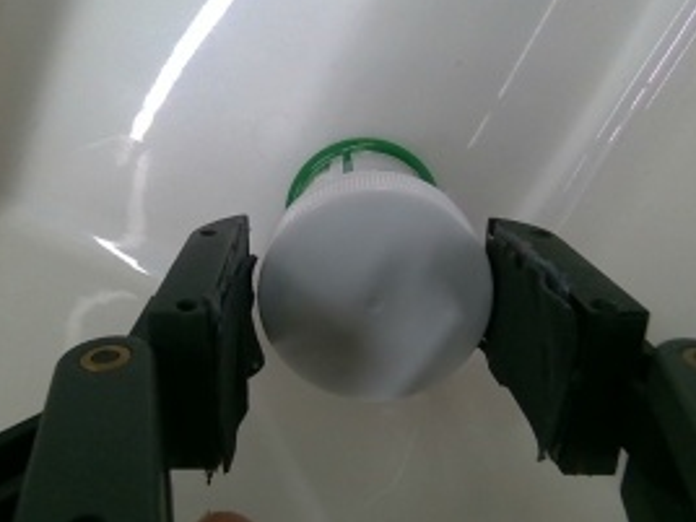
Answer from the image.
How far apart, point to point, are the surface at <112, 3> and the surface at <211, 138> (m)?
0.039 m
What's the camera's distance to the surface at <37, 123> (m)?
0.142 m
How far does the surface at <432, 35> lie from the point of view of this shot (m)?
0.134 m
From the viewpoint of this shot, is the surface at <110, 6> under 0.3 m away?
yes
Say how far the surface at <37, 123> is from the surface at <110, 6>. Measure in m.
0.037 m
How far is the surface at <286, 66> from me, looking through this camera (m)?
0.137 m
